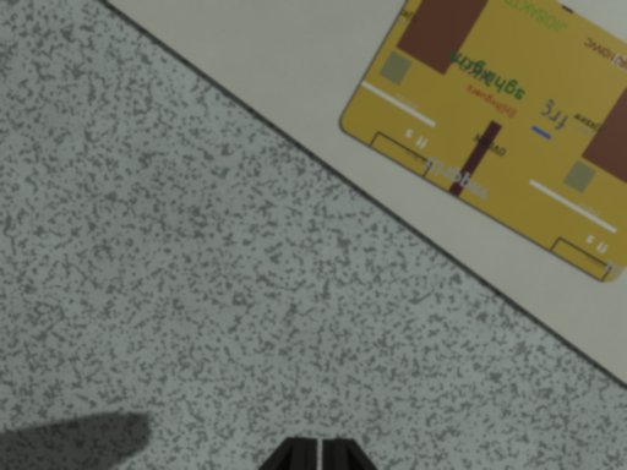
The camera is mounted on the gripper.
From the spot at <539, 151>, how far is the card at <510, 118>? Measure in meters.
About 0.012 m
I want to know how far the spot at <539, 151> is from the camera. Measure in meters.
About 0.150 m
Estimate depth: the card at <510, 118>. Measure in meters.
About 0.149 m
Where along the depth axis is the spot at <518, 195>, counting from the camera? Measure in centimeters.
About 15.2 cm
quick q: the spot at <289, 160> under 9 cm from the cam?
No
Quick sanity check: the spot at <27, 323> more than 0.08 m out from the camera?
Yes
